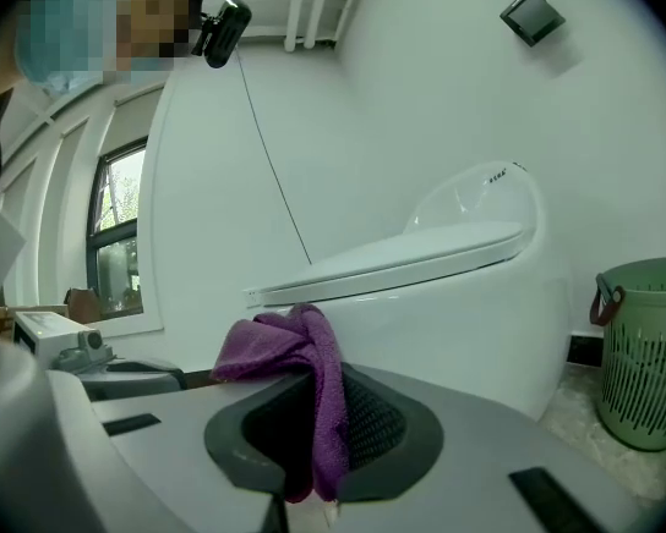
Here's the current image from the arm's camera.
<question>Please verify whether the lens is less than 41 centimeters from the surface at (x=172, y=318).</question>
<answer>Nope.</answer>
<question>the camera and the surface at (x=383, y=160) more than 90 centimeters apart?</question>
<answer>Yep.</answer>
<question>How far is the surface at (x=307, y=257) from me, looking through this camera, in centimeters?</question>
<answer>96</answer>
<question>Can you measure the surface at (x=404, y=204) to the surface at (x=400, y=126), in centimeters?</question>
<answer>48</answer>
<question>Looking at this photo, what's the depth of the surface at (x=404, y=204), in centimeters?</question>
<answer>109</answer>
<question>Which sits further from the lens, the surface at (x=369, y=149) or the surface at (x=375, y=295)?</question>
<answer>surface at (x=369, y=149)</answer>
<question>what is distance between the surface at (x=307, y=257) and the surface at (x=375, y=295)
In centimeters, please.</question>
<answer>85</answer>
